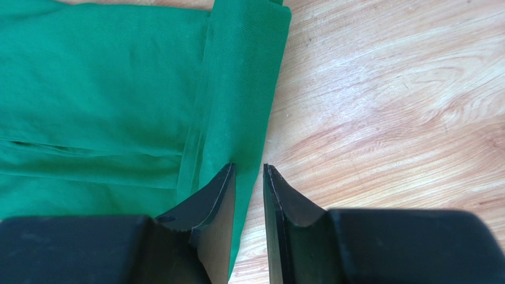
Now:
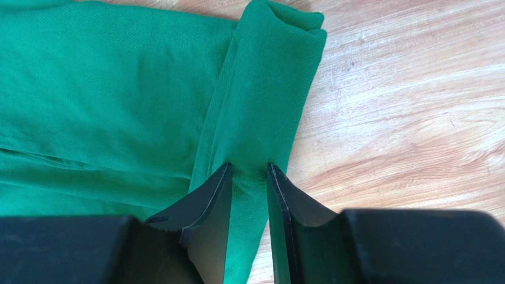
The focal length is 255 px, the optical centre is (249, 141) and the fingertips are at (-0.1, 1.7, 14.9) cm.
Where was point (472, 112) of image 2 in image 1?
[421, 74]
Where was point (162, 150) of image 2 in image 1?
[156, 132]
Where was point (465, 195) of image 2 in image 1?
[429, 154]
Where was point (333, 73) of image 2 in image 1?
[294, 50]
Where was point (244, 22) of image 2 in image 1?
[222, 5]
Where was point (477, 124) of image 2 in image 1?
[427, 85]
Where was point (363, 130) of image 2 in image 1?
[327, 99]
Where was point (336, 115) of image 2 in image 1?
[302, 88]
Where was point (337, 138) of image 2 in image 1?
[306, 109]
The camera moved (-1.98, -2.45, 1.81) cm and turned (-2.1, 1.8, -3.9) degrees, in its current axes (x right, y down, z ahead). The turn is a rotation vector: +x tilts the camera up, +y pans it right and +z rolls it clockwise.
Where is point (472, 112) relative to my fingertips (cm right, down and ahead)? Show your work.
Same point in image 1: (421, 74)
Lens distortion: small
Corrected for the turn = (421, 74) rotated by (2.1, -1.8, 3.9) degrees = (416, 77)
Shift in x = 416 - 472 = -56 px
Pixels from centre = 416 - 249 = 167 px
Depth = (focal length · move right - pixels from centre · move ahead) / shift = (255 · (-1.98) - 167 · 1.81) / (-56) = (-504.9 - 302.27) / (-56) = -807.17 / (-56) = 14.4 cm
Right of the camera ≈ 12.8 cm
Down from the camera ≈ -1.6 cm
Offset = (right, down, depth) - fingertips = (12.8, -1.6, 14.4) - (-0.1, 1.7, 14.9) = (12.9, -3.3, -0.5) cm
Between the fingers? no
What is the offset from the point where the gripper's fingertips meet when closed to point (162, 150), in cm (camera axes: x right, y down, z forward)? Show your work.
Same point in image 1: (156, 132)
Lens distortion: small
Corrected for the turn = (156, 132) rotated by (2.1, -1.8, 3.9) degrees = (148, 116)
Shift in y = 116 - 150 = -34 px
Pixels from centre = 116 - 141 = -25 px
Depth = (focal length · move down - pixels from centre · move ahead) / shift = (255 · (-2.45) - (-25) · 1.81) / (-34) = (-624.75 - (-45.25)) / (-34) = -579.5 / (-34) = 17.0 cm
Right of the camera = (x - centre x) · depth / focal length = (162 - 249) · 17.0 / 255 = -5.8 cm
Down from the camera = (y - centre y) · depth / focal length = (150 - 141) · 17.0 / 255 = 0.6 cm
Offset = (right, down, depth) - fingertips = (-5.8, 0.6, 17.0) - (-0.1, 1.7, 14.9) = (-5.7, -1.1, 2.1) cm
Between the fingers? no
